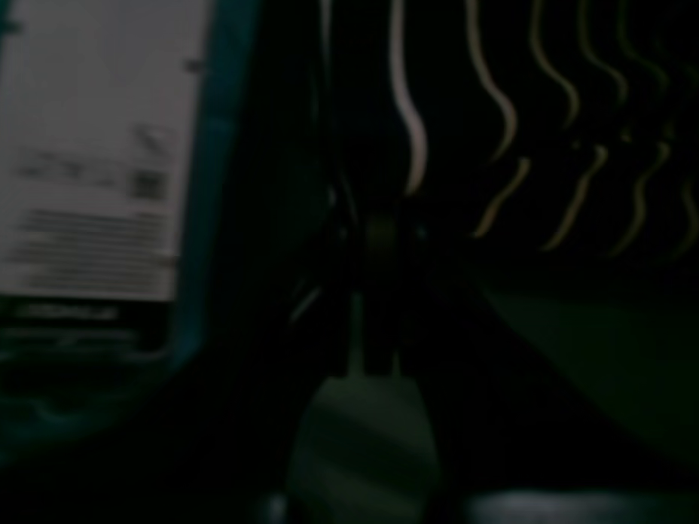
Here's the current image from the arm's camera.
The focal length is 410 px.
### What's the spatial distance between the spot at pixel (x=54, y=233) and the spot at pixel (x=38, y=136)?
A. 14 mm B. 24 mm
B. 24 mm

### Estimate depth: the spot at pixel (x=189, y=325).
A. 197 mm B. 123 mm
B. 123 mm

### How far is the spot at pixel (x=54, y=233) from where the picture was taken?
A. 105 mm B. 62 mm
A. 105 mm

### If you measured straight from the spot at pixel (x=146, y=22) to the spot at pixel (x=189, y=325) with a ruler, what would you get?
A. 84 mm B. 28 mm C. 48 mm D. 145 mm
A. 84 mm

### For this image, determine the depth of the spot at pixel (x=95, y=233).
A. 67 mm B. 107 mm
B. 107 mm

